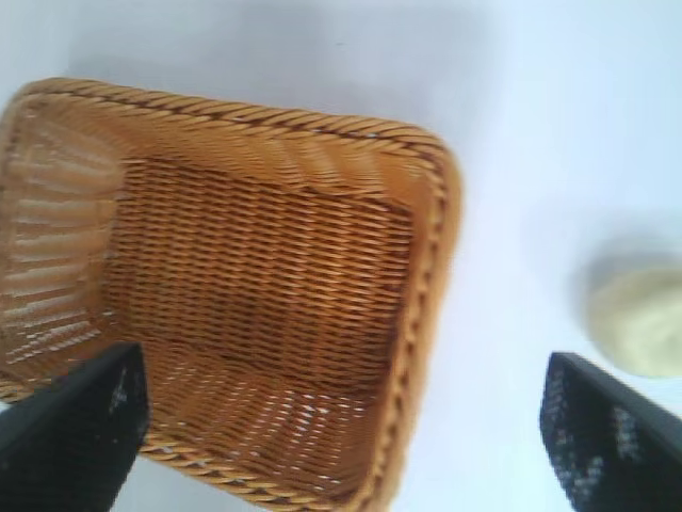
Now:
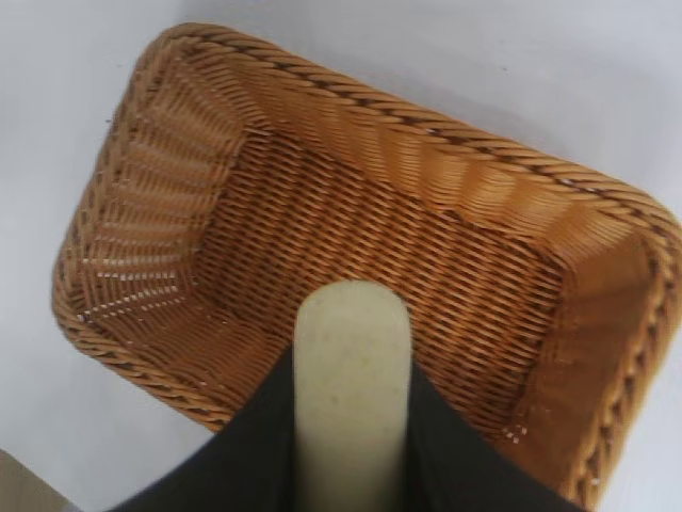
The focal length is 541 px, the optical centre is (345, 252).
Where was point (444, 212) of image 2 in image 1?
[302, 190]
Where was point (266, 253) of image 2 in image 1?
[159, 269]
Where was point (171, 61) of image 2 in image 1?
[23, 119]
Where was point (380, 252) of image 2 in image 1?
[255, 241]
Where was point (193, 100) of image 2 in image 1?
[58, 148]
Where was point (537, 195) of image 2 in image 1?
[343, 153]
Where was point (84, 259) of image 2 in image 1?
out of view
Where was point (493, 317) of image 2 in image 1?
[359, 274]
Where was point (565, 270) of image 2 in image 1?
[413, 214]
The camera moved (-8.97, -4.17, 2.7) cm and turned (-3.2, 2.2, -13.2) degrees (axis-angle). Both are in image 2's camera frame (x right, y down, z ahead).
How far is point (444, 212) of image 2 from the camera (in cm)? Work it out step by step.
Match in image 1: (302, 190)
Lens distortion: small
With the camera's turn undone = (302, 190) rotated by (3.2, -2.2, 13.2) degrees = (300, 148)
Parallax in x = 300 - 444 = -144 px
Pixels from centre = 300 - 345 = -45 px
Depth = (focal length * move right - pixels from centre * move ahead) / parallax = (541 * (-8.97) - (-45) * 2.7) / (-144) = (-4852.77 - (-121.5)) / (-144) = -4731.27 / (-144) = 32.9 cm
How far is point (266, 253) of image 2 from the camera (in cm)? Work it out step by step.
Match in image 1: (159, 269)
Lens distortion: small
With the camera's turn undone = (159, 269) rotated by (3.2, -2.2, 13.2) degrees = (140, 193)
Parallax in x = 140 - 266 = -126 px
Pixels from centre = 140 - 345 = -205 px
Depth = (focal length * move right - pixels from centre * move ahead) / parallax = (541 * (-8.97) - (-205) * 2.7) / (-126) = (-4852.77 - (-553.5)) / (-126) = -4299.27 / (-126) = 34.1 cm
